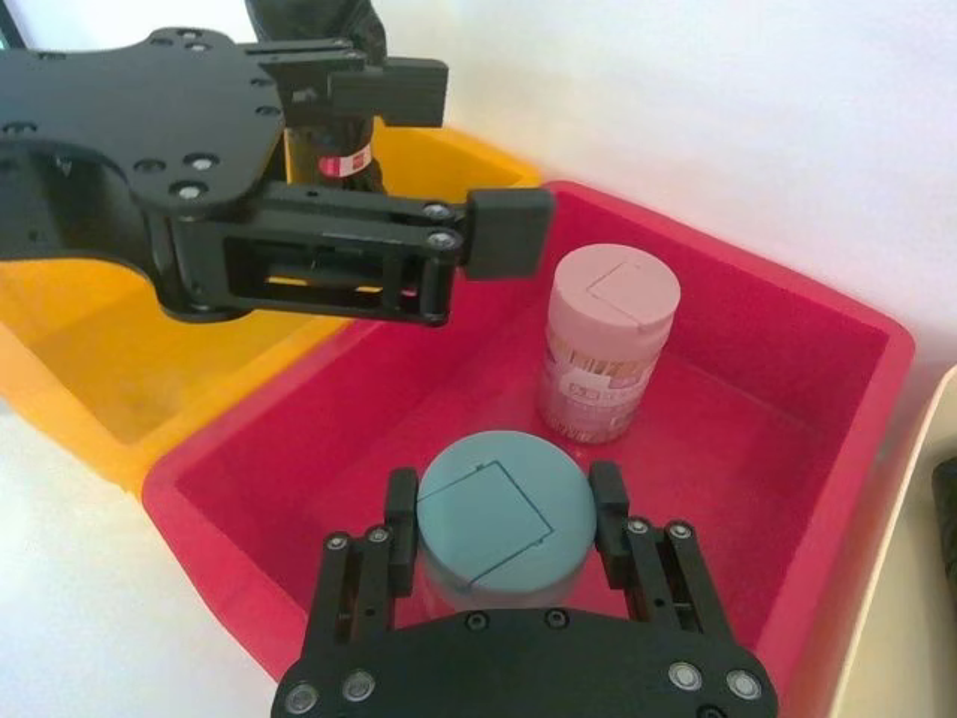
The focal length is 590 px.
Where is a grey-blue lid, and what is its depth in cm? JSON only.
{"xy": [506, 504], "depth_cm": 16.5}
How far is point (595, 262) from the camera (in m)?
0.24
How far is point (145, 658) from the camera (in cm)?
21.1
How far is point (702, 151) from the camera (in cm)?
26.9
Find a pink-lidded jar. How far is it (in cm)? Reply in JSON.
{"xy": [616, 295], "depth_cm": 22.8}
